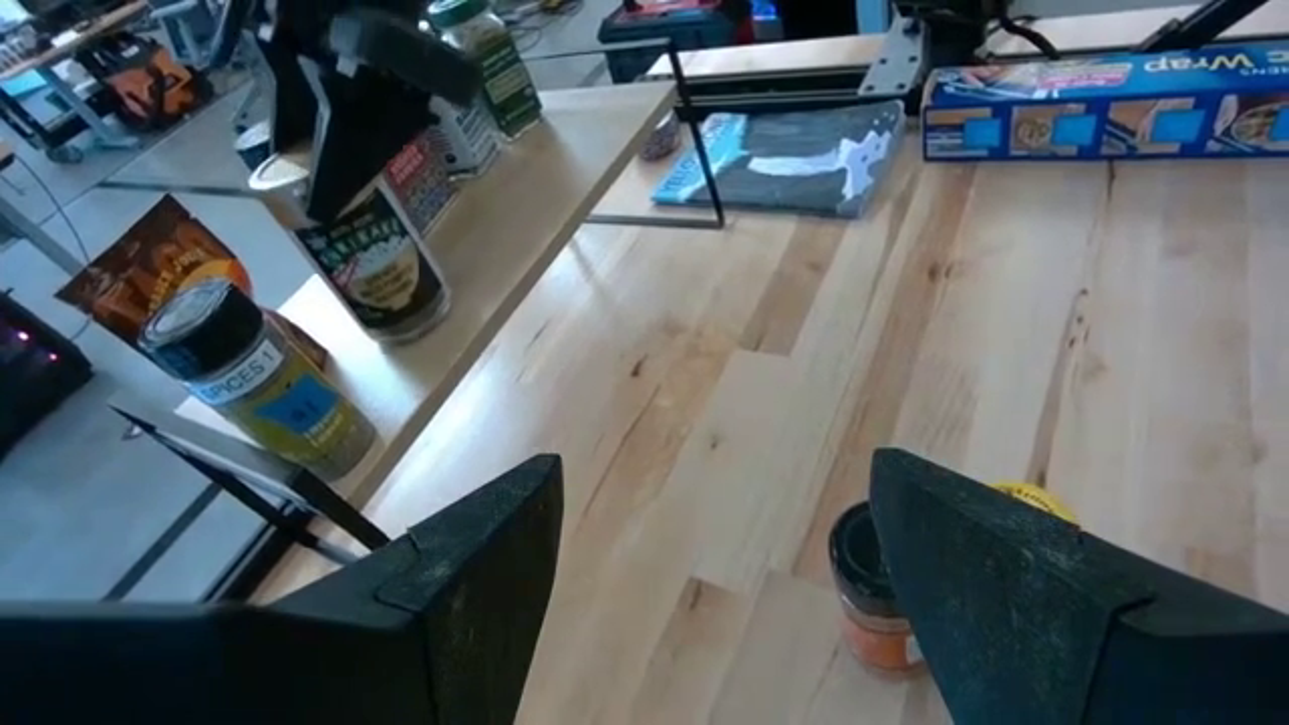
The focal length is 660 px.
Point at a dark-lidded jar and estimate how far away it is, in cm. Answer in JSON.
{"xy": [212, 341], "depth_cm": 26.5}
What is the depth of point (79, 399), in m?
2.50
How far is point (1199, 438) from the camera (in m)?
0.36
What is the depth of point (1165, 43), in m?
0.50
